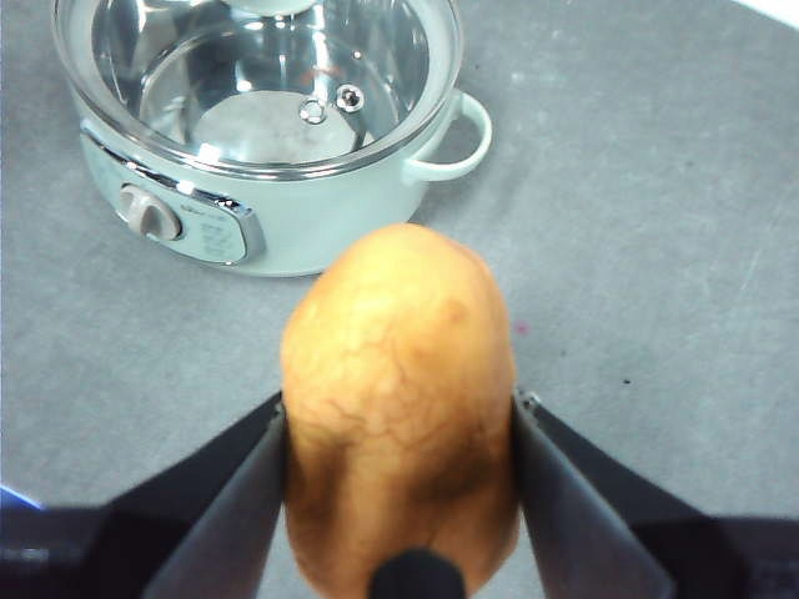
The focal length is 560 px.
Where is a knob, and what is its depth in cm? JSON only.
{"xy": [147, 217], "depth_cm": 32.8}
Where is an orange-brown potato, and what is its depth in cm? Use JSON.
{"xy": [397, 356], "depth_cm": 10.2}
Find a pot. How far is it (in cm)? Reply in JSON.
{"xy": [251, 140], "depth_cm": 45.1}
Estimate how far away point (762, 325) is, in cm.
47.9
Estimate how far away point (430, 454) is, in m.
0.102
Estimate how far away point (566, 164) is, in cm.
51.8
